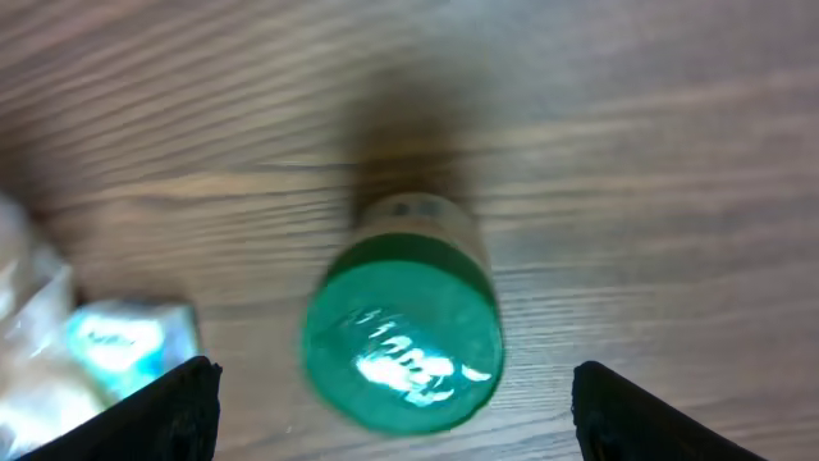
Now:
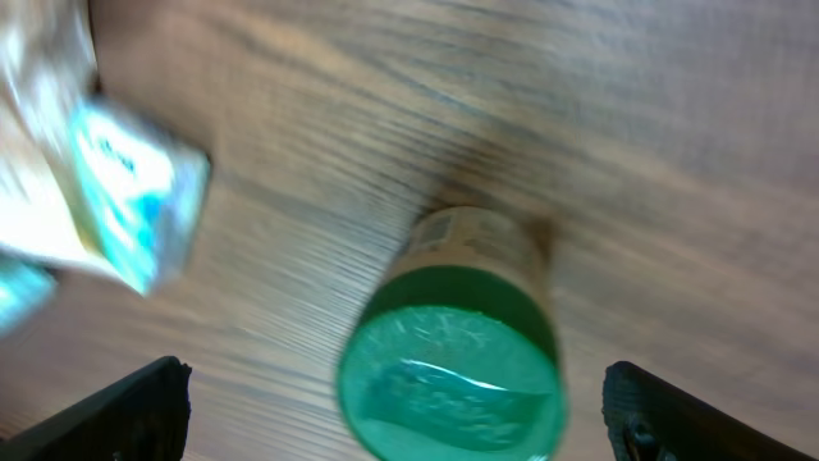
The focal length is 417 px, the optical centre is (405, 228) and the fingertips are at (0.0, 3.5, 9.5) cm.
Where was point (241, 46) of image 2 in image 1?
[167, 207]
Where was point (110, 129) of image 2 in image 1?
[102, 323]
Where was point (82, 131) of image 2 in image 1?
[80, 334]
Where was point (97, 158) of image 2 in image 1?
[99, 348]
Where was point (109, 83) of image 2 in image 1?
[87, 286]
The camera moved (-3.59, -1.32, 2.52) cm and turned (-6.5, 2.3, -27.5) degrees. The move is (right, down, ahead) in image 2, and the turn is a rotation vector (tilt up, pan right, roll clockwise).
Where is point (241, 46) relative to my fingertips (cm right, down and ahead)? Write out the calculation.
Same point in image 1: (167, 207)
Lens distortion: small
With the camera's turn undone = (167, 207) rotated by (6.5, -2.3, 27.5) degrees = (188, 42)
Disparity in x = 188 - 241 = -53 px
Pixels from centre = 188 - 405 = -217 px
Depth = (focal length * move right - pixels from centre * move ahead) / disparity = (417 * (-3.59) - (-217) * 2.52) / (-53) = (-1497.03 - (-546.84)) / (-53) = -950.19 / (-53) = 17.9 cm
Right of the camera = (x - centre x) * depth / focal length = (241 - 405) * 17.9 / 417 = -7.0 cm
Down from the camera = (y - centre y) * depth / focal length = (46 - 228) * 17.9 / 417 = -7.8 cm
Offset = (right, down, depth) - fingertips = (-7.0, -7.8, 17.9) - (0.0, 3.5, 9.5) = (-7.0, -11.3, 8.4) cm
Is that point where the fingertips would close? no
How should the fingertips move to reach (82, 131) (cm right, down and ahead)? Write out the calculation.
Same point in image 1: (80, 334)
Lens distortion: small, but there's too little parallax to triangulate reliably
Estimated depth ≈ 18.0 cm
Right of the camera ≈ -14.2 cm
Down from the camera ≈ -4.3 cm
Offset = (right, down, depth) - fingertips = (-14.2, -4.3, 18.0) - (0.0, 3.5, 9.5) = (-14.2, -7.8, 8.5) cm
Is that point where the fingertips would close? no
